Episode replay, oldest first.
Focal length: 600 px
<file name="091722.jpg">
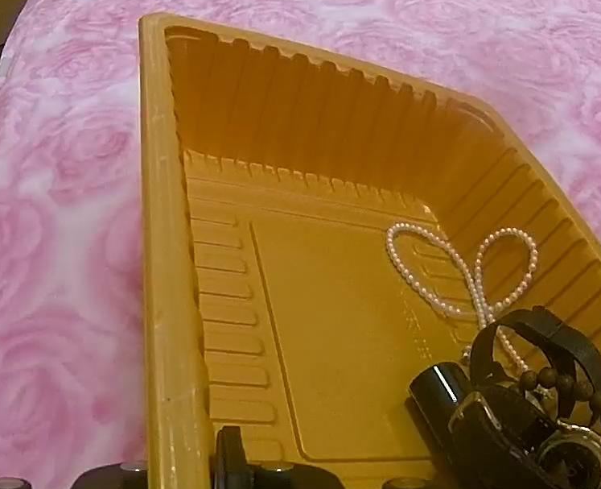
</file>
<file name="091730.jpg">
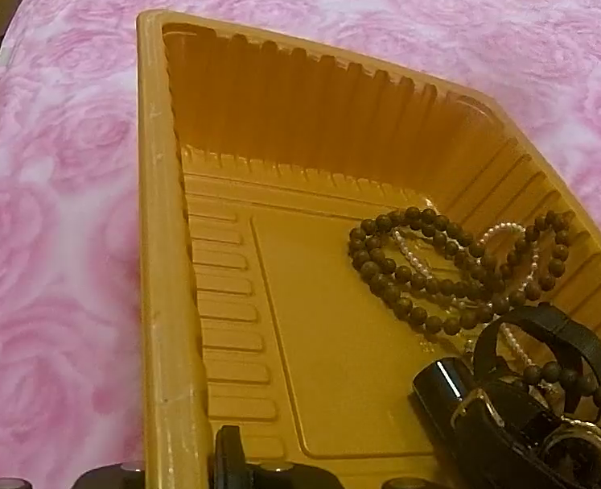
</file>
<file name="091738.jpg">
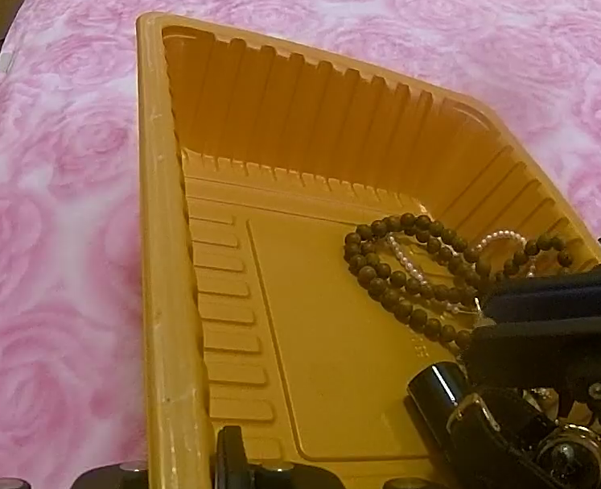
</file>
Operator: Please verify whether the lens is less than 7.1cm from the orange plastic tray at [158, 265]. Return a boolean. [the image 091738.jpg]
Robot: False
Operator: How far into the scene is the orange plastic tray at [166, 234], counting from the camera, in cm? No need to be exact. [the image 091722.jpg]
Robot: 15cm.
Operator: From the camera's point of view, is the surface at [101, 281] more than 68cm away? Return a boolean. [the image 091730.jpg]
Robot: False
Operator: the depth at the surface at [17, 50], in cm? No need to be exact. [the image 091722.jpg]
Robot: 57cm.
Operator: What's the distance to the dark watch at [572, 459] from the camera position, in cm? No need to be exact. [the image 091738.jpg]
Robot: 18cm.
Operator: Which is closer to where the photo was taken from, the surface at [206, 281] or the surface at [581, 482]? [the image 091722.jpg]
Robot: The surface at [581, 482].
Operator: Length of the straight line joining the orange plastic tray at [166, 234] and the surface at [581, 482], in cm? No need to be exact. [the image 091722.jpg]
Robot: 15cm.
